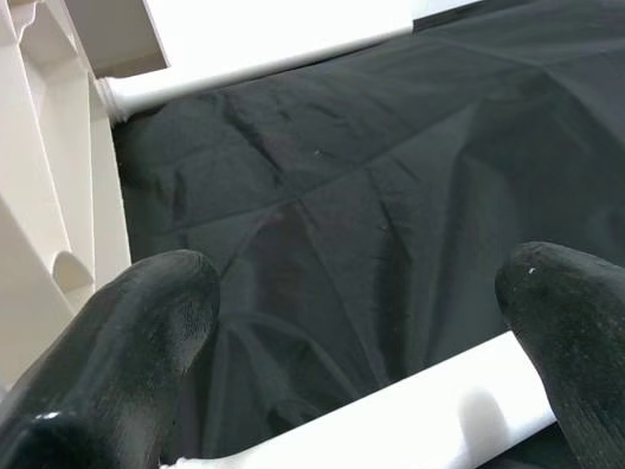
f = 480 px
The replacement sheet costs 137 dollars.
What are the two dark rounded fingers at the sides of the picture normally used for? They are normally used for gripping and picking up objects.
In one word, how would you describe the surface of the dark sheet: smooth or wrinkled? Wrinkled
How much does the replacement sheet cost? The replacement sheet costs 137 dollars.
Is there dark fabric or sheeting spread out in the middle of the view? Yes, there is.
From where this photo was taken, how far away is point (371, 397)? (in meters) 0.145
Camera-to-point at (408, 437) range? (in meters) 0.131
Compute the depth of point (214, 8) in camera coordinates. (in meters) 0.491
